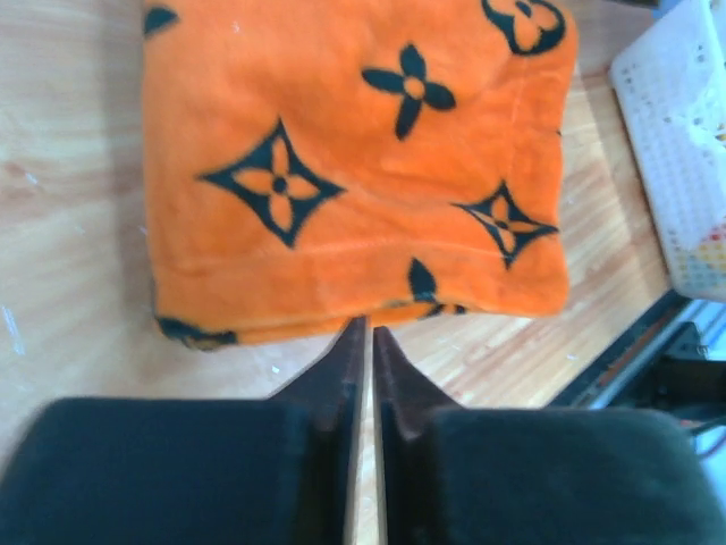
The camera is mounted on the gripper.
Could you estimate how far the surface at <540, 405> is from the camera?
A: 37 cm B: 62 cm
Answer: A
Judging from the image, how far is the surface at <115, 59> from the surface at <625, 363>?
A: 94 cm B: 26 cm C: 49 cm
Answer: C
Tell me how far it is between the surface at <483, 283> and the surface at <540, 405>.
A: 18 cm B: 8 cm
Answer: A
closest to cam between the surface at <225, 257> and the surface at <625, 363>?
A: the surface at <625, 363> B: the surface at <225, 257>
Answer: B
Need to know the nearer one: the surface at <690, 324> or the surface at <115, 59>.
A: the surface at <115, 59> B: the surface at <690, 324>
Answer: A
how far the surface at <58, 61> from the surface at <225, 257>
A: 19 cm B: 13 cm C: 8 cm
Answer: B
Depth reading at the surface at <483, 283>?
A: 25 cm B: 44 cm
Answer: A
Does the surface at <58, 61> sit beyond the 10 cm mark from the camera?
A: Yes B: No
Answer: A
